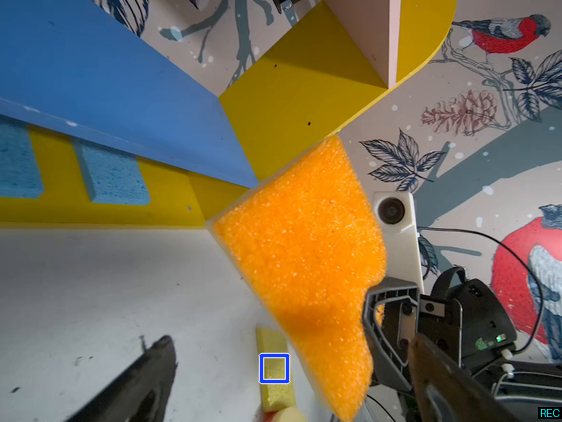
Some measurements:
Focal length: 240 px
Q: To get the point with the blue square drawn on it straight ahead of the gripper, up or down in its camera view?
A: down
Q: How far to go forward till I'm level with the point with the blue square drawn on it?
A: 19.0 cm
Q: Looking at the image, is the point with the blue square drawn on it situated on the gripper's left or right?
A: left
